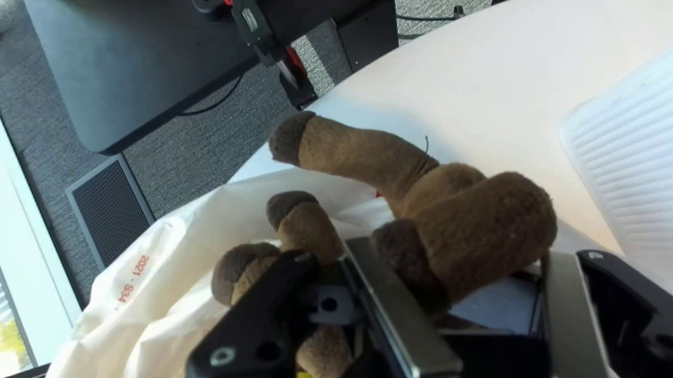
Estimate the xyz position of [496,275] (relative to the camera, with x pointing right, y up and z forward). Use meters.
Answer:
(0.041, -0.022, 0.101)

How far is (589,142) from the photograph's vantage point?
10.70 inches

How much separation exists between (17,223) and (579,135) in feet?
5.35

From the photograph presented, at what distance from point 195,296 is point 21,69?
1638mm

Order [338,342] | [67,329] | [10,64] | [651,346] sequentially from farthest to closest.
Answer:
1. [10,64]
2. [67,329]
3. [338,342]
4. [651,346]

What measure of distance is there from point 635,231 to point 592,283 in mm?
202

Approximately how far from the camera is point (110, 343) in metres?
0.22

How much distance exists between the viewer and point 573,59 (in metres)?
0.30

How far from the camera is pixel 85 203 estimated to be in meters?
1.28

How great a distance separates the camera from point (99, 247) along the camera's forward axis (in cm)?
125.3

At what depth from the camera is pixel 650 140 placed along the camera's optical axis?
0.21 meters

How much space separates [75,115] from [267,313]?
0.33 meters

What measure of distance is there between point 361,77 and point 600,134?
0.611 feet

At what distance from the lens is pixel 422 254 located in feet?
0.33

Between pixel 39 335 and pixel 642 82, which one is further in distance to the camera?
pixel 39 335

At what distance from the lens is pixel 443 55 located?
32.8cm

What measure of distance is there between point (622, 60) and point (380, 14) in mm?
196

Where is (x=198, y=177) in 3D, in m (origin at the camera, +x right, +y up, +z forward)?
(-0.439, 0.042, 1.211)

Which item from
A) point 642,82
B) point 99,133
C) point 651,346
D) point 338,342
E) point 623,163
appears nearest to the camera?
point 651,346

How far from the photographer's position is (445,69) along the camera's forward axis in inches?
12.86

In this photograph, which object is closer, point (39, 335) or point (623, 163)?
point (623, 163)

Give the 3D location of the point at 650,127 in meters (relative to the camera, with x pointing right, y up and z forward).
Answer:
(0.170, 0.035, 0.210)

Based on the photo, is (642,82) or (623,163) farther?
(623,163)
